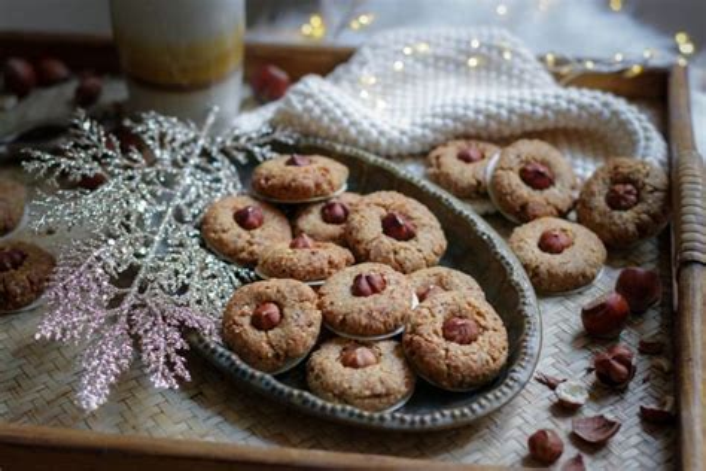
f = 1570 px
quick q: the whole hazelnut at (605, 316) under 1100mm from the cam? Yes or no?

yes

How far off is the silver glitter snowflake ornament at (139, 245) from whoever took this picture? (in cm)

75.3

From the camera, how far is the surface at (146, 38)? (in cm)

84.5

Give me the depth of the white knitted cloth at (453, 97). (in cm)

89.7

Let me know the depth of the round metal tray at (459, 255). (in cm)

77.8

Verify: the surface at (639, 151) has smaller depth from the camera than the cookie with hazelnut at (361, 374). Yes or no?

no

